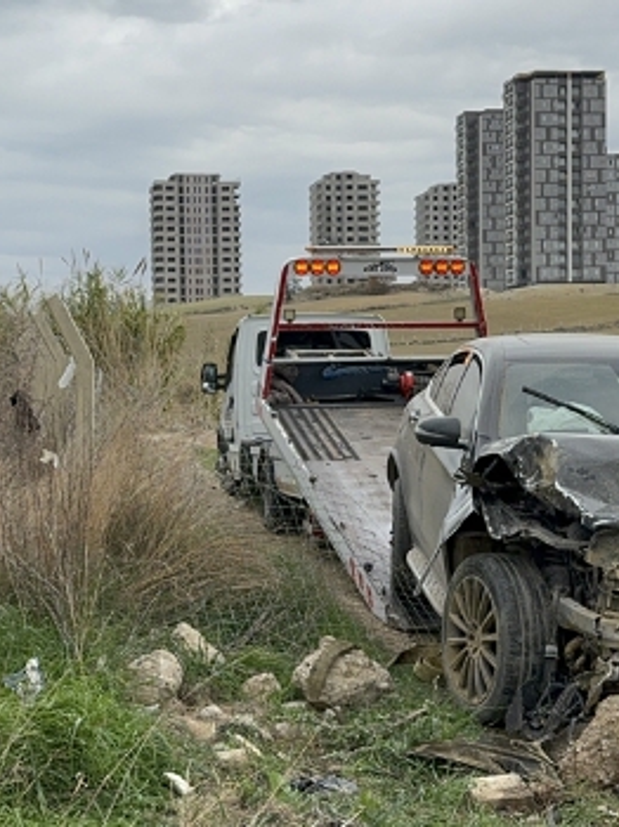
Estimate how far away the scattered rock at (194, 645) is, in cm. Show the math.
Opposite edges: (177, 623), (219, 663)
Actual size ≈ 29.3 cm
Size in the image = √((219 - 177)² + (663 - 623)²) = 58 px
Focal length ≈ 1420 px
Distance = focal length × actual size / size in the image = 1420 × 29.3 / 58 = 717.3 cm
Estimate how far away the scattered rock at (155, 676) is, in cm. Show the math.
Opposite edges: (127, 673), (184, 673)
Actual size ≈ 25.7 cm
Size in the image = 184 - 127 = 57 px
Distance = focal length × actual size / size in the image = 1420 × 25.7 / 57 = 640.2 cm
